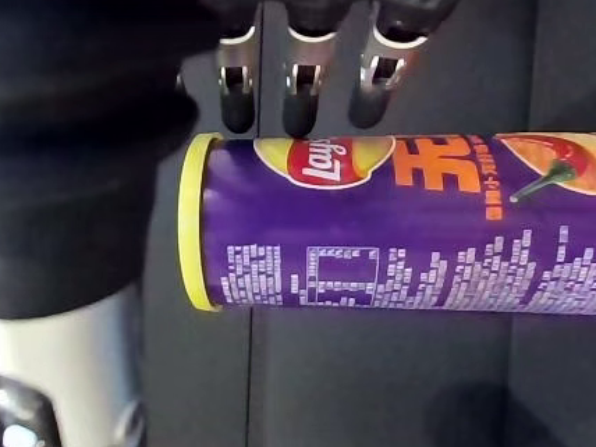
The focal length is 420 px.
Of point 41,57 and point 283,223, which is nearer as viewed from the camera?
point 41,57

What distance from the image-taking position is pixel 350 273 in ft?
0.377

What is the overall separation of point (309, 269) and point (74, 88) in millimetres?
81

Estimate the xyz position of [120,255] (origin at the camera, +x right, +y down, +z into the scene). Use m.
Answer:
(-0.026, 0.005, 0.058)

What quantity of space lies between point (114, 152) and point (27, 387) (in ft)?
0.137

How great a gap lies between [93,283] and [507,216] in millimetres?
99

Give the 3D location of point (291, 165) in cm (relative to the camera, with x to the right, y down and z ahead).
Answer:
(-0.2, -1.6, 11.8)

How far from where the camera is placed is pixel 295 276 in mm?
115

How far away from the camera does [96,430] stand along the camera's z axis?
70 millimetres

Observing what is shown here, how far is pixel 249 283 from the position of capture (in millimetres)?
116

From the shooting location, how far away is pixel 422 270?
4.54 inches

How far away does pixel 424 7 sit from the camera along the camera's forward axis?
7.7 cm

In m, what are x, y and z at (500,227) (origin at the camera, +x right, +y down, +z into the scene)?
(0.049, 0.001, 0.113)

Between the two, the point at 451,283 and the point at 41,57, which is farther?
the point at 451,283

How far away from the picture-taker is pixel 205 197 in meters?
0.112

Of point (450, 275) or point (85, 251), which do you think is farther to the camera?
point (450, 275)

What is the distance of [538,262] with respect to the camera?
0.377 ft

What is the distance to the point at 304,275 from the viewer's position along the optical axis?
11.5 cm

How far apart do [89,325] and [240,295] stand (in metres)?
0.061
